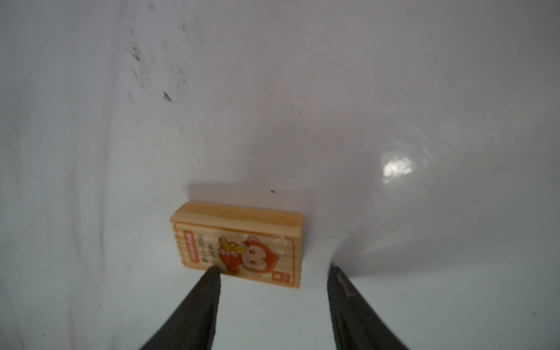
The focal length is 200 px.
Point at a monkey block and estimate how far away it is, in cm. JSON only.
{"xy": [248, 241], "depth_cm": 8.3}
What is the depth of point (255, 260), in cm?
8.6
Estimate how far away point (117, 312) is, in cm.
16.9
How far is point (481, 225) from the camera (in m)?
0.073
